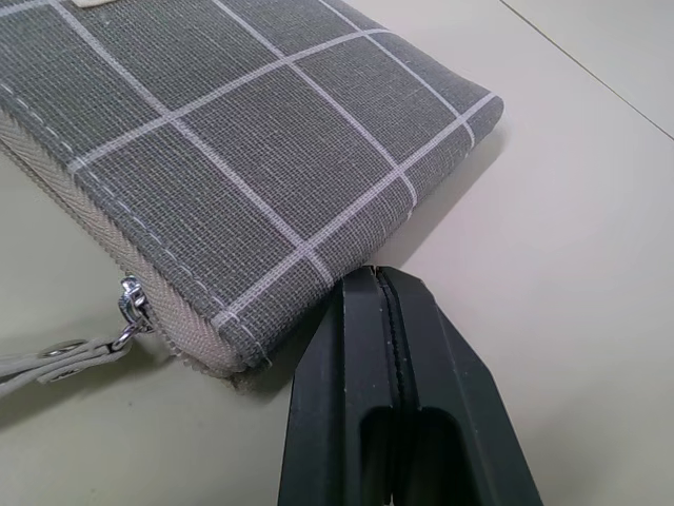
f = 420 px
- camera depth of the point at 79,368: 76mm
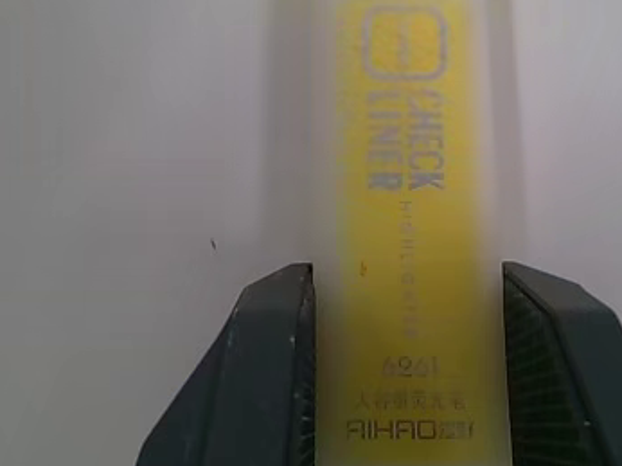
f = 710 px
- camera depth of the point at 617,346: 69mm
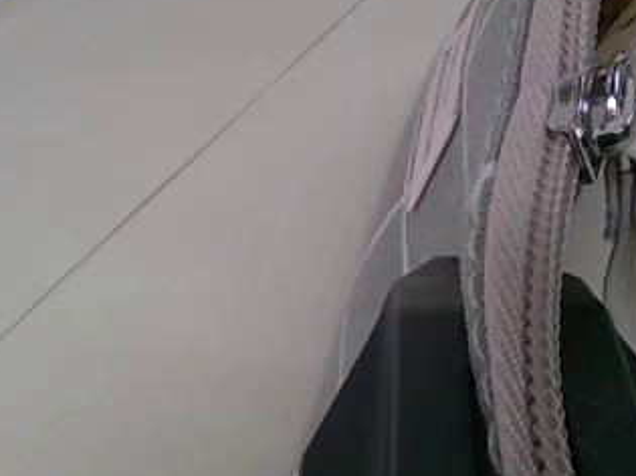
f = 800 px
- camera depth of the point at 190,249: 259mm
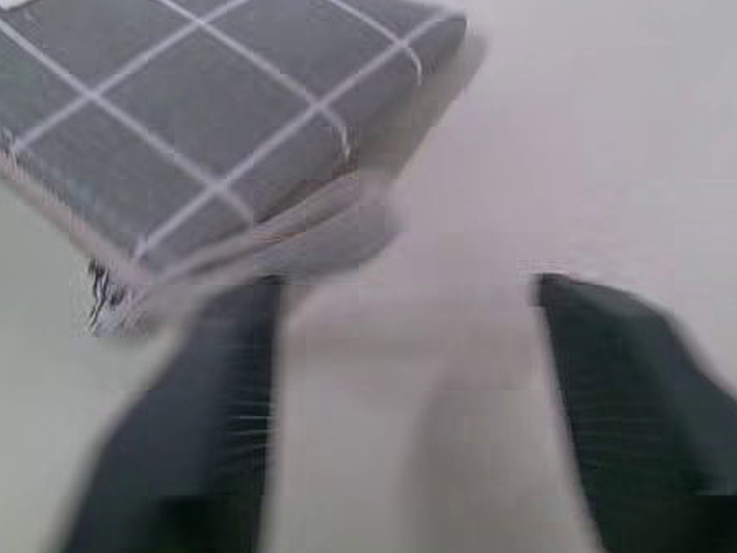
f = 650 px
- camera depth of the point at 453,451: 114mm
